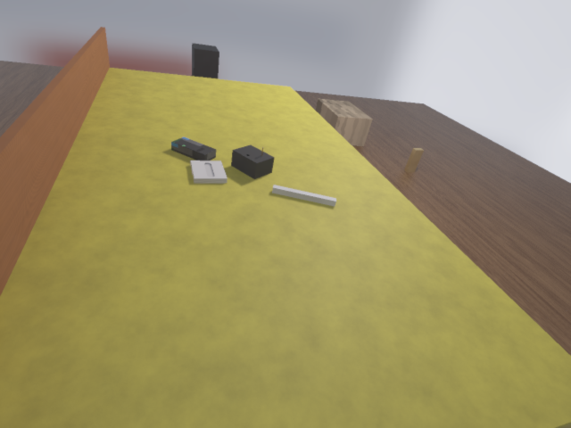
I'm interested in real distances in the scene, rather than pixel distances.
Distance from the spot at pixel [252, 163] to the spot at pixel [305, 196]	0.19 m
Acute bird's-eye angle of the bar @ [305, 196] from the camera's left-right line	8 degrees
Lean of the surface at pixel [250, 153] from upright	88 degrees
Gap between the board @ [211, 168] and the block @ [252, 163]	0.03 m
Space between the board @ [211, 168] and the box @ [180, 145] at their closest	0.01 m
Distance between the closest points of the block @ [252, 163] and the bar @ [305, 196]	0.07 m
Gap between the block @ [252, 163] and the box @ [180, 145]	0.07 m
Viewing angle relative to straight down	56 degrees
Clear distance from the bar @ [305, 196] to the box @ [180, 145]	0.24 m
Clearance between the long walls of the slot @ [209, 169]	0.02 m
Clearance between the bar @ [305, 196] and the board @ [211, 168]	0.13 m
